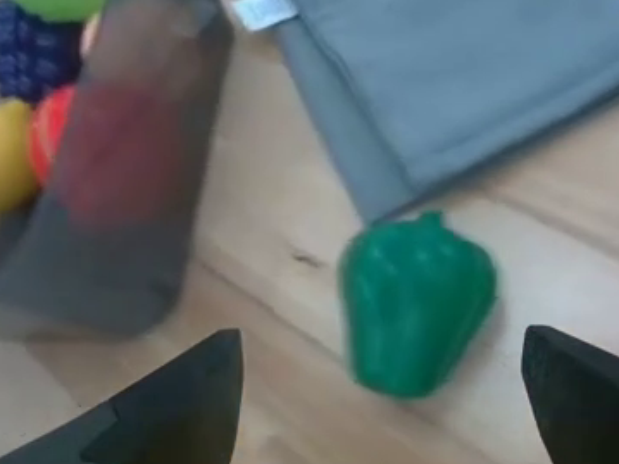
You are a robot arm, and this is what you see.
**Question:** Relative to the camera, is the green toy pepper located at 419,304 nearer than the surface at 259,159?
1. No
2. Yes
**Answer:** 2

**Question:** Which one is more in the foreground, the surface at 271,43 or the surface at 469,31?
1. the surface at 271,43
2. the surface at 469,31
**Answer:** 2

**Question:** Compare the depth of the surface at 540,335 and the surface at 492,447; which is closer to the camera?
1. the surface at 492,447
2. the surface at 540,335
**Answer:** 2

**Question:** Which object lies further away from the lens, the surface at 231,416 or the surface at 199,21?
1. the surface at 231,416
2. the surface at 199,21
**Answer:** 2

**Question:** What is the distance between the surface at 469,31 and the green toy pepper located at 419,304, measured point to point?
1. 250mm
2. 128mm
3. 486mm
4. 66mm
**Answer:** 2

